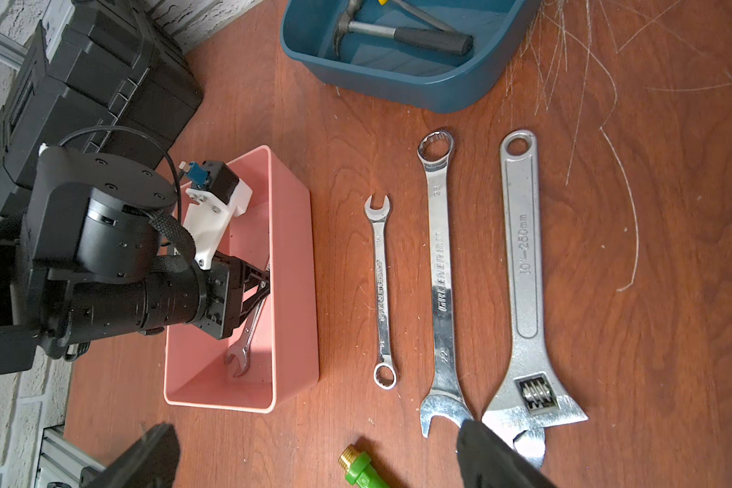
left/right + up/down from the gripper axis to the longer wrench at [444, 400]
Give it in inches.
right 3.9 and down 4.6
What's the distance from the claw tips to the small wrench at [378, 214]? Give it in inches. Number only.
9.8
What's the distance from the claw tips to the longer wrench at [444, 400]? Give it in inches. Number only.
7.7
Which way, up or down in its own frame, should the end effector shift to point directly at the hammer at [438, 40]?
up
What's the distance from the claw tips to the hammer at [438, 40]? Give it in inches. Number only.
13.5
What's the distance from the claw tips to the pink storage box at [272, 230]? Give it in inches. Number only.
8.2
